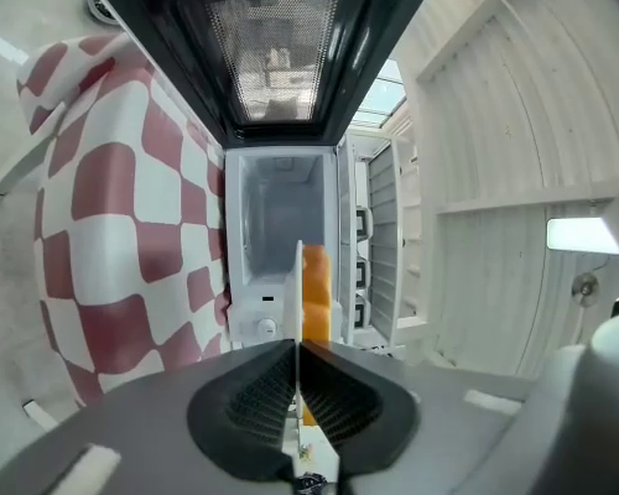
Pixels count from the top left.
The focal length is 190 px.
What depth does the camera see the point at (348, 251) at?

Its depth is about 61.6 inches.

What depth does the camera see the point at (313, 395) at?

Its depth is about 3.6 inches.

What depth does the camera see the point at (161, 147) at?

Its depth is about 6.6 inches.

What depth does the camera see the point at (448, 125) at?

Its depth is about 72.4 inches.

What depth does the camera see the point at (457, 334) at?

Its depth is about 71.4 inches.

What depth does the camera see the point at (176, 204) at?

Its depth is about 8.3 inches.

